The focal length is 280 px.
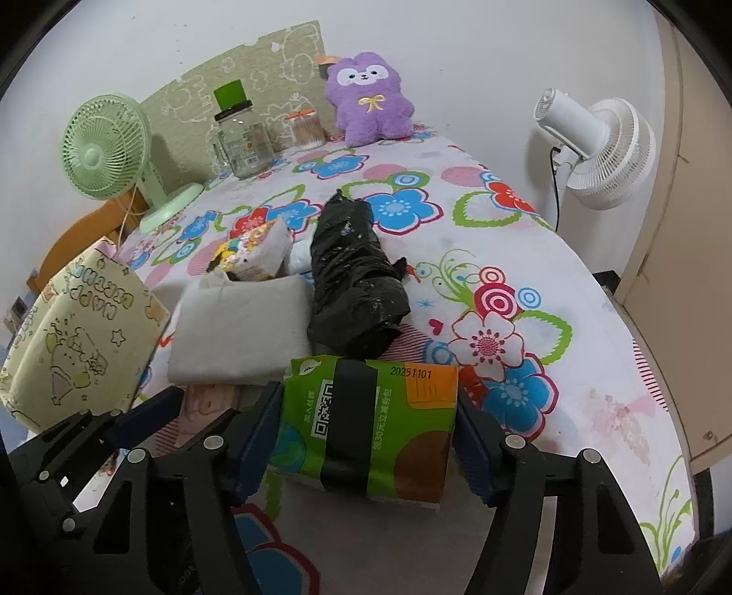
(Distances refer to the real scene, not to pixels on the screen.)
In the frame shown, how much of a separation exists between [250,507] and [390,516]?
65mm

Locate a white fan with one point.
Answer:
(595,142)

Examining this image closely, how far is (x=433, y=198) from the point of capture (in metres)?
0.239

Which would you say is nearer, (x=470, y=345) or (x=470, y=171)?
(x=470, y=345)

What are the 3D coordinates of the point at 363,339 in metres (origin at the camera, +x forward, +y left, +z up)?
(0.125, 0.000, -0.011)

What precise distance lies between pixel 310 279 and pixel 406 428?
0.135 metres

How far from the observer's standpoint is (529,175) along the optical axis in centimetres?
58.7

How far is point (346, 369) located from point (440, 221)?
15.6 cm

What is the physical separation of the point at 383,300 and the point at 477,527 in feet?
0.346

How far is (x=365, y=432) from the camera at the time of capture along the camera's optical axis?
9.3 cm

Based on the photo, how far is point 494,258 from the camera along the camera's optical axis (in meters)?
0.173

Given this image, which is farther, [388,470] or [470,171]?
[470,171]

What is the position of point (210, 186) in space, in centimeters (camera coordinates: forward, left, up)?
(48.6, 32.3, 26.7)

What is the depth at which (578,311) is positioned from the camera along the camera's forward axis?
0.132 metres

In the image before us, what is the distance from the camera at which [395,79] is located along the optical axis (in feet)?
1.204

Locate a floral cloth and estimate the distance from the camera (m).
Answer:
(572,412), 0.099 m

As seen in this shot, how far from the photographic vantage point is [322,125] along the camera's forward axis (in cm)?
49.1

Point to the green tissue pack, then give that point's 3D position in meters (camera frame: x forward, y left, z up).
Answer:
(371, 426), at (0.093, -0.003, -0.039)

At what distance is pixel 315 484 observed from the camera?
94 mm

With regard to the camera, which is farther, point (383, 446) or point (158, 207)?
point (158, 207)
